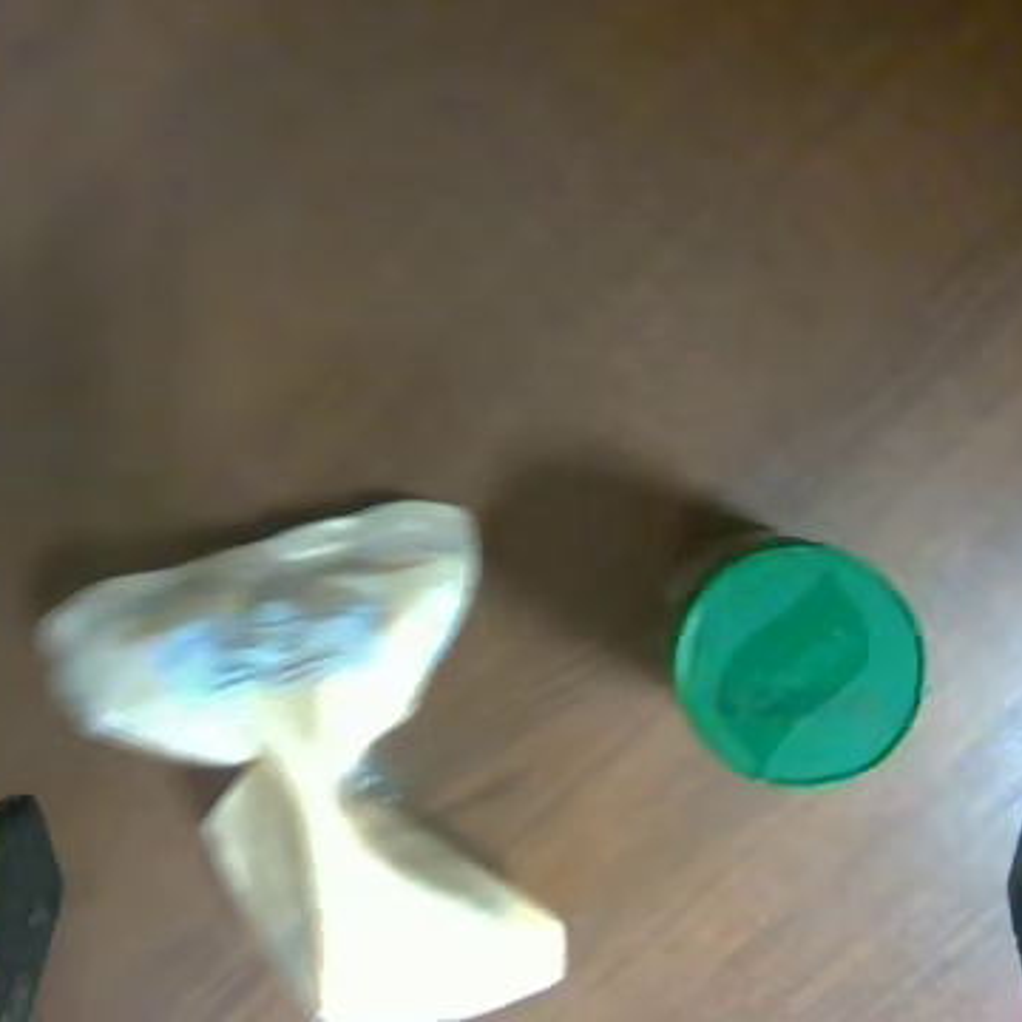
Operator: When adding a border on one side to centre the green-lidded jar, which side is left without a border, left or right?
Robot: Left
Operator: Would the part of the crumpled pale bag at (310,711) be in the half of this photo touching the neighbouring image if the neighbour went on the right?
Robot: No
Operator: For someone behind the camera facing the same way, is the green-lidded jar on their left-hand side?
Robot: No
